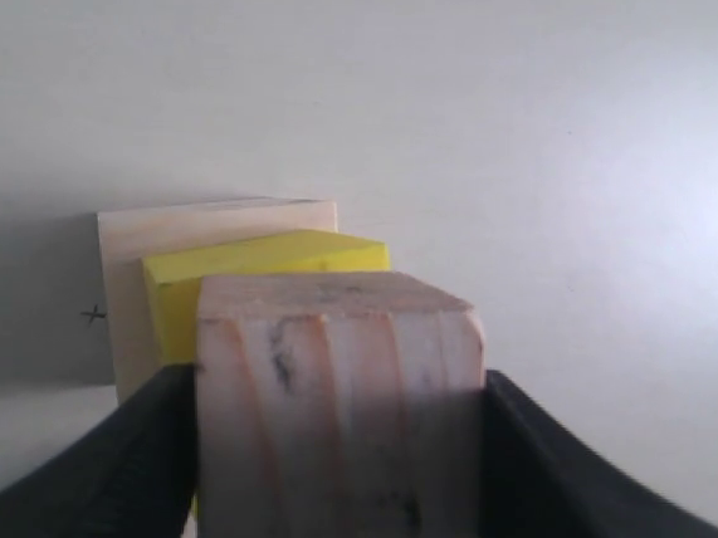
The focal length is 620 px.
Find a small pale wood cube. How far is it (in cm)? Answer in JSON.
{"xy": [341, 380], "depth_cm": 10.0}
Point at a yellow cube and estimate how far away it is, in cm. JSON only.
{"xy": [174, 275], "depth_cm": 15.0}
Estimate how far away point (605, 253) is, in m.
0.37
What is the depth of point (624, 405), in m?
0.39
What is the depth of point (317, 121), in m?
0.30
